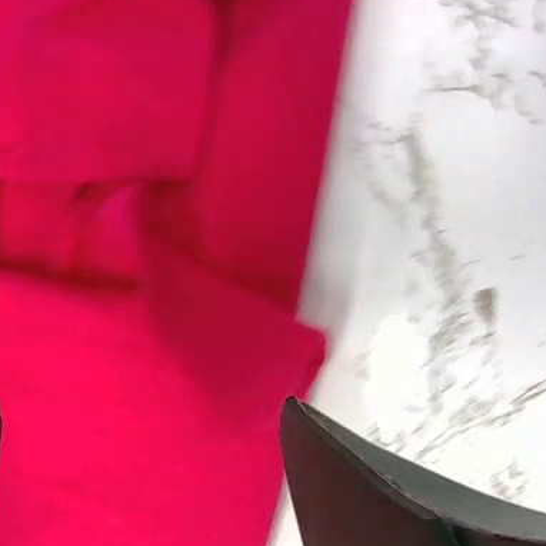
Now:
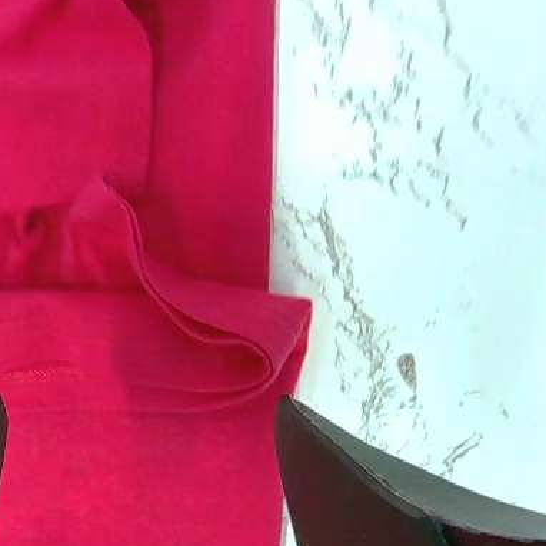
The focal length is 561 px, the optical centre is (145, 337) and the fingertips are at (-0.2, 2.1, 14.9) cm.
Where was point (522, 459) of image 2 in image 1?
out of view
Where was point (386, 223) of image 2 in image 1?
[481, 145]
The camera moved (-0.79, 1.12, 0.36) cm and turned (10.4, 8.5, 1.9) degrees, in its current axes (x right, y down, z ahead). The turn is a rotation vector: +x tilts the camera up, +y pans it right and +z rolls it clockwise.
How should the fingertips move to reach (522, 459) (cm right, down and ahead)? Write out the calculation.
Match in image 1: out of view, so can't triangulate
Estimated depth ~ 22.3 cm
Right of the camera ~ 15.2 cm
Down from the camera ~ 4.9 cm
From the fingertips = (right, down, depth) - fingertips = (15.2, 4.9, 22.3) - (-0.2, 2.1, 14.9) = (15.4, 2.8, 7.4) cm
Between the fingers? no
